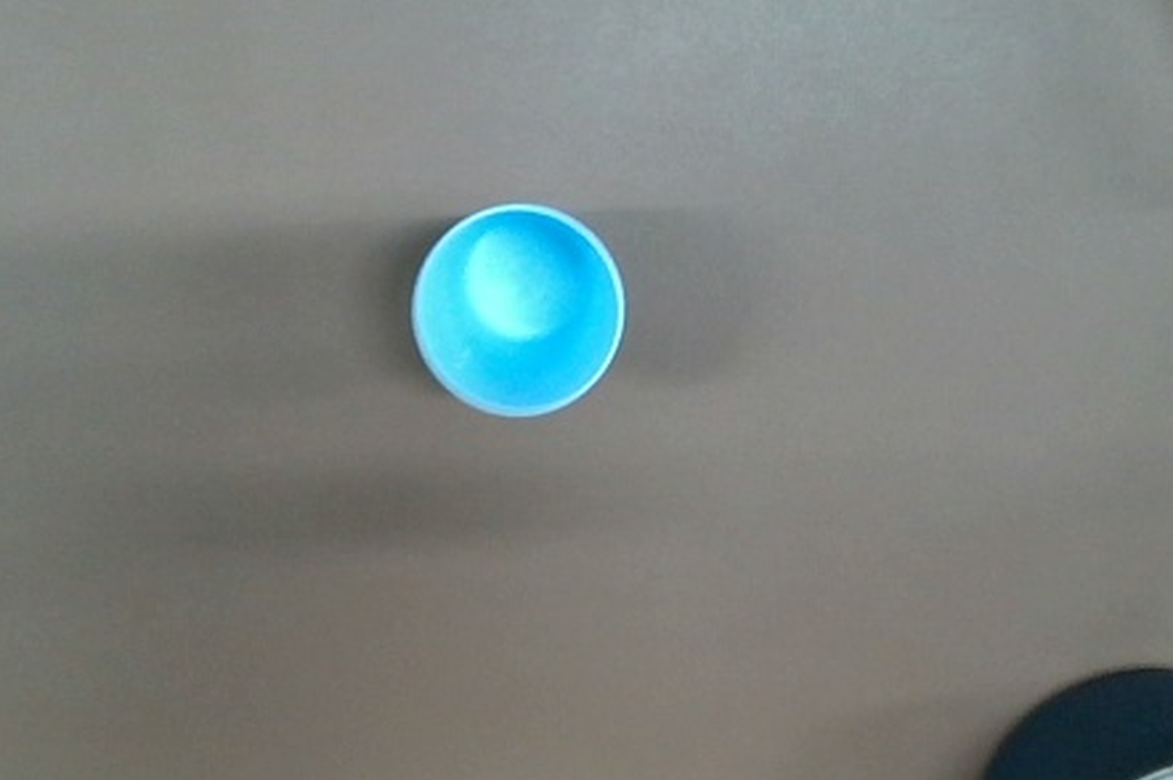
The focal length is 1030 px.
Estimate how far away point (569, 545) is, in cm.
49.7
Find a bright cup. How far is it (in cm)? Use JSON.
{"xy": [521, 287], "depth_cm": 43.5}
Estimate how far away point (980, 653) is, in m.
0.521
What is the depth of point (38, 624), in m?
0.512
